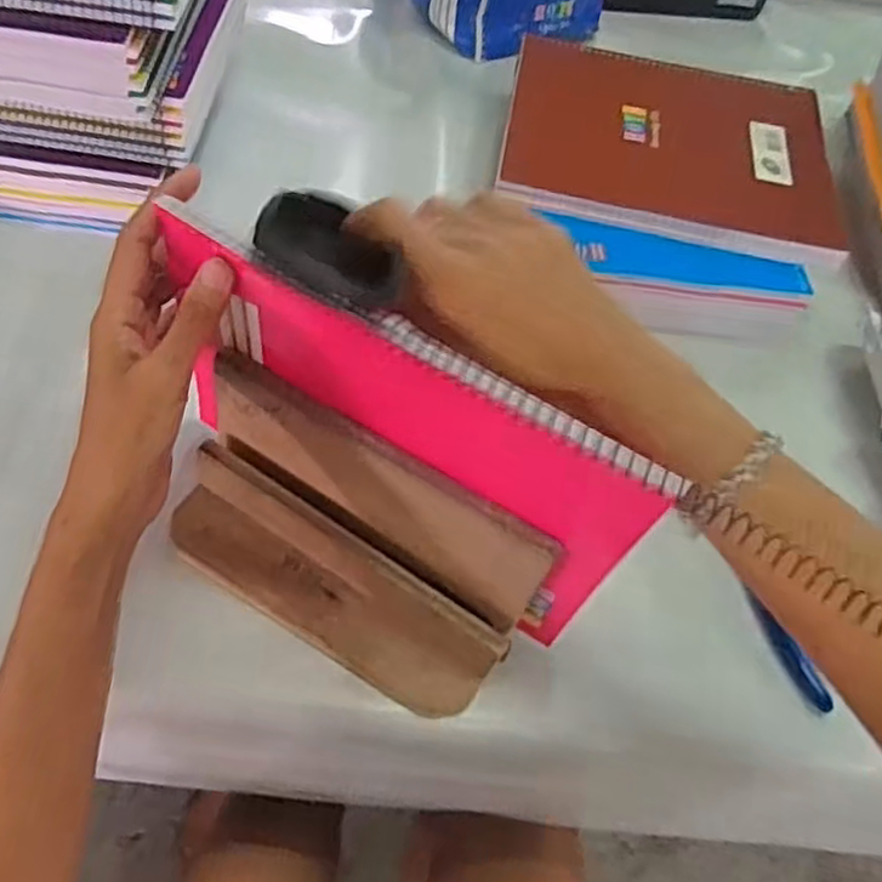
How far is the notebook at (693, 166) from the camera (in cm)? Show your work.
Edges: (504, 128), (837, 195)
Real size ≈ 27.1 cm
Apparent size = √((837 − 504)² + (195 − 128)²) = 340 px
Focal length ≈ 820 px
Depth = focal length × real size / apparent size = 820 × 27.1 / 340 = 65.4 cm
